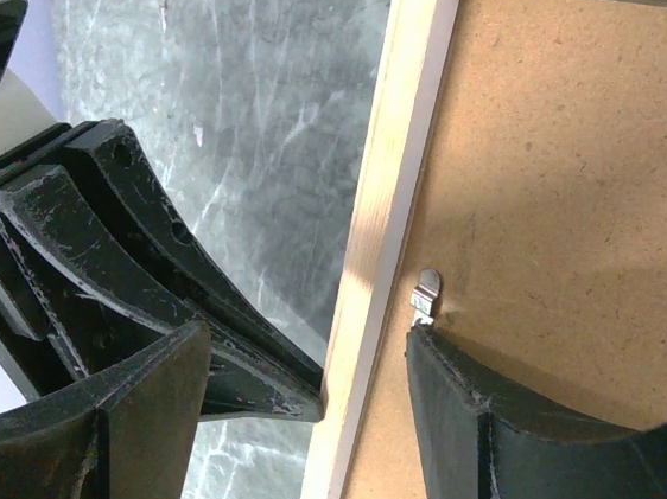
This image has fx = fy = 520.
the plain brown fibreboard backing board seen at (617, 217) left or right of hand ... right
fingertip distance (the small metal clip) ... 3.7cm
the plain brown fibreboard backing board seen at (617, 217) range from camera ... 10.3cm
